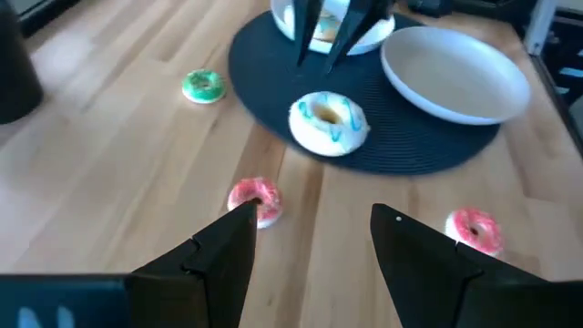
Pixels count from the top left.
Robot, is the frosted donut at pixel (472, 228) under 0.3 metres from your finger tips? yep
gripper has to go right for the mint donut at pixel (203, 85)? nope
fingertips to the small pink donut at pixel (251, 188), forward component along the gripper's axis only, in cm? About 15.1 centimetres along the axis.
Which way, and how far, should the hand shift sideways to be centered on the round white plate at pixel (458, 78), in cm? My estimate is 23.0 centimetres to the right.
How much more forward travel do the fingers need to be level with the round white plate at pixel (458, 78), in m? About 0.352 metres, forward only.
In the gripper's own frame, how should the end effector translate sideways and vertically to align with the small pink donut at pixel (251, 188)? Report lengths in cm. Move 4.9 centimetres to the left and 5.5 centimetres down.
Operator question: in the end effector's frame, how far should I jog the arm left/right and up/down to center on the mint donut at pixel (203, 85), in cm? The sideways and vertical offset from the gripper's axis to the mint donut at pixel (203, 85) is 11.6 centimetres to the left and 2.8 centimetres up.
